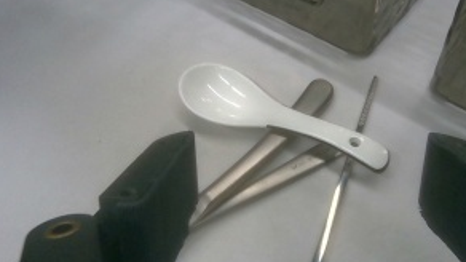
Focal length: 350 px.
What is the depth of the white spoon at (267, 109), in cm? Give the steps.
Actual size ≈ 13.1 cm
Edge pixels: (179, 80), (385, 149)
Size in the image = √((385 - 179)² + (149 - 80)²) = 217 px
Distance from the camera = focal length · actual size / size in the image = 350 · 13.1 / 217 = 21.1 cm
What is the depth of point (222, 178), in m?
0.190
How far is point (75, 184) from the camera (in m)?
0.213
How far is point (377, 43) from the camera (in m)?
0.239
